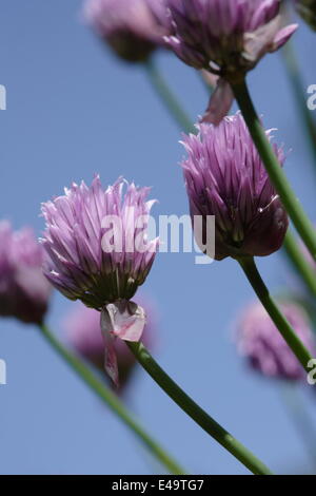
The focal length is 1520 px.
The purple flower head @ (102, 254) — how wide is it in reality?
0.022 metres
open gripper how much for the green stem @ (111, 401)?
0.003 metres
At what distance from the camera does the green stem @ (111, 401) appear?
Options: 0.394 metres | 0.228 metres
0.394 metres
longest dimension the purple flower head @ (102, 254)
Options: 0.041 metres | 0.088 metres
0.041 metres
Camera-to-purple flower head @ (102, 254) range?
Options: 0.198 metres | 0.301 metres
0.301 metres
